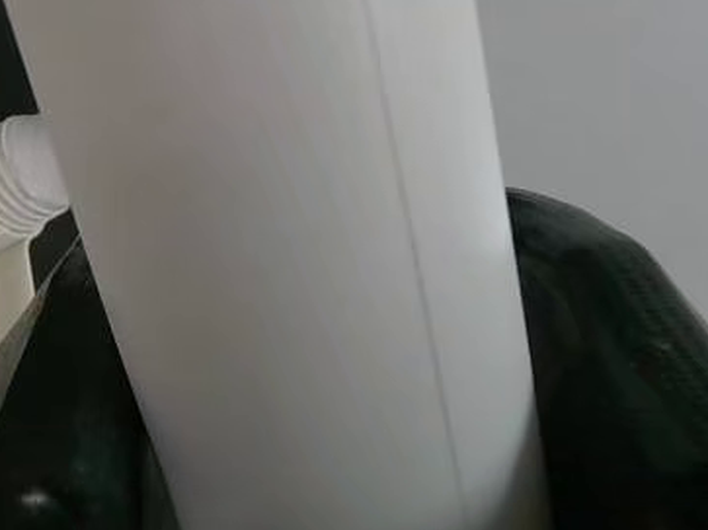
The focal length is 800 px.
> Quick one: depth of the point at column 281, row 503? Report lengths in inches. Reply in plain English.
In this image, the depth of the point at column 281, row 503 is roughly 2.4 in.
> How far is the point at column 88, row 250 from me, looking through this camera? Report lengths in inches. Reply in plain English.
The point at column 88, row 250 has a depth from the camera of 2.5 in.
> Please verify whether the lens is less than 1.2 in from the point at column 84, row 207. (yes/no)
no
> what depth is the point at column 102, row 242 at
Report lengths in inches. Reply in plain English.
The distance between the lens and the point at column 102, row 242 is 2.4 in.
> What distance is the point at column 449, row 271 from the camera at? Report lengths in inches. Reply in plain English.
The distance from the camera to the point at column 449, row 271 is 2.4 in.
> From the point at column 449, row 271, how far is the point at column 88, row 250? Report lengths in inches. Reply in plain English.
Straight-line distance, the point at column 449, row 271 to the point at column 88, row 250: 1.1 in.
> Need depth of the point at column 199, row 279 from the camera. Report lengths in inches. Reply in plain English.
Measured from the camera, the point at column 199, row 279 is 2.2 in away.
